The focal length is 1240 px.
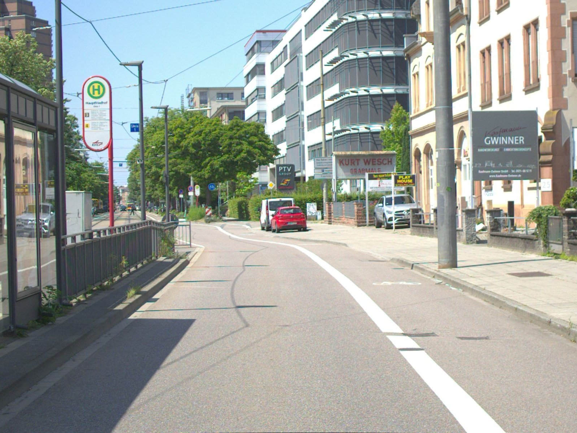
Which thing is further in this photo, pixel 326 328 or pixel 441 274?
pixel 441 274

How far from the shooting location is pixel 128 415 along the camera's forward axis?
8980 mm

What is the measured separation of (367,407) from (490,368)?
99.4 inches

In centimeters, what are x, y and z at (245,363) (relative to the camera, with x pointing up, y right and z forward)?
(-139, -41, 1182)

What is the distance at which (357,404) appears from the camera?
30.8ft

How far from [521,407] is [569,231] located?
18.9 m

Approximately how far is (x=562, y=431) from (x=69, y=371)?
16.0 ft

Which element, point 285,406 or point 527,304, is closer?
point 285,406

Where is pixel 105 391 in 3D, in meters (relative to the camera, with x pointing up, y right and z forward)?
(-1.41, -1.49, 10.06)

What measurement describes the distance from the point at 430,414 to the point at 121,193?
48.1ft

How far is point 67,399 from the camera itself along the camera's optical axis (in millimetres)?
9623

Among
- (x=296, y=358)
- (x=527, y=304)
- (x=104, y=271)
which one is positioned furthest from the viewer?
(x=104, y=271)

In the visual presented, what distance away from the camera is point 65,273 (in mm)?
15327

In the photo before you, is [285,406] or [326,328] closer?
[285,406]

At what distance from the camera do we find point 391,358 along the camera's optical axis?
12241 millimetres

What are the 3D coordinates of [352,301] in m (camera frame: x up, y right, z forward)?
(-1.30, 0.99, 19.09)

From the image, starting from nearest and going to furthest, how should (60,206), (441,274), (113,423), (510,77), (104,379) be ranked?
(113,423) → (104,379) → (60,206) → (441,274) → (510,77)

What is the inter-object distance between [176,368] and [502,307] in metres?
7.78

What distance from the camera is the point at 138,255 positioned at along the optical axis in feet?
78.0

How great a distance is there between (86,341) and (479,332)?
4.73 meters

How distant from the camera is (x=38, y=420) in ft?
28.6

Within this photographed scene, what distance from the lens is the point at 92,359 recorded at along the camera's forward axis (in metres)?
12.1

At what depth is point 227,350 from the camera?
12914 mm
